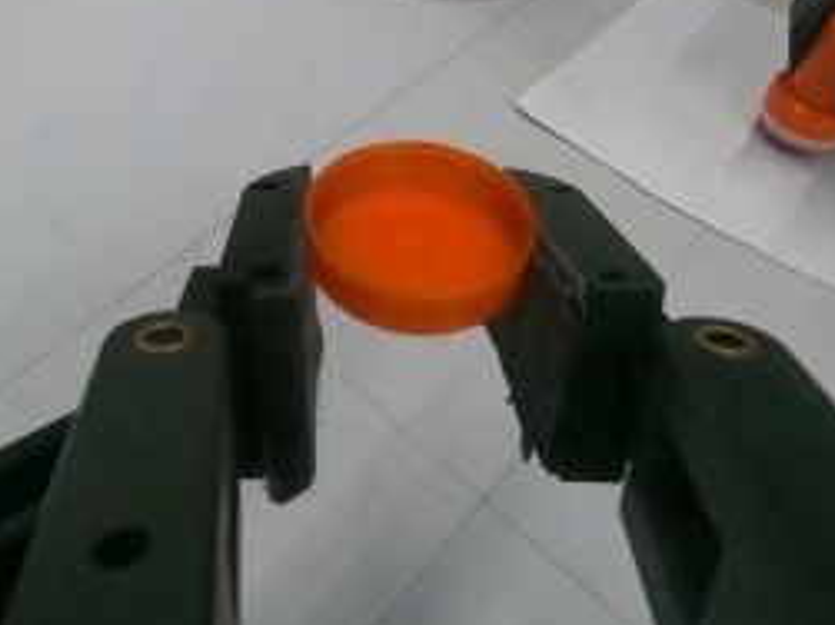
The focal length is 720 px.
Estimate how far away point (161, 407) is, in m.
0.064
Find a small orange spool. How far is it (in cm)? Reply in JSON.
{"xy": [803, 118], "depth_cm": 19.5}
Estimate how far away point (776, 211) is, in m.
0.196
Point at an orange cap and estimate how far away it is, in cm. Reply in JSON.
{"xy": [420, 224], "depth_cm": 8.4}
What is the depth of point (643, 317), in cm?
7.6
